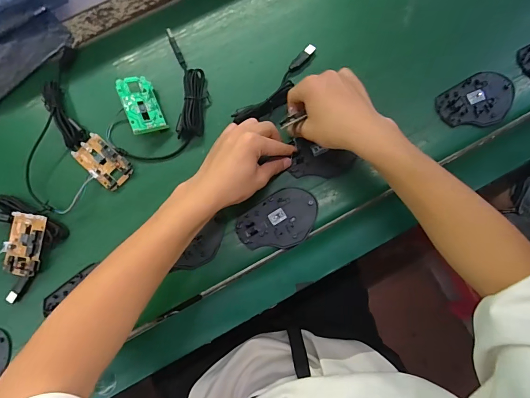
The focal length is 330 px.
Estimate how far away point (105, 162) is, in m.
0.450
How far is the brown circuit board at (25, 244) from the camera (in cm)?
42.8
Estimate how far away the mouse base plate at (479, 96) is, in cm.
47.1
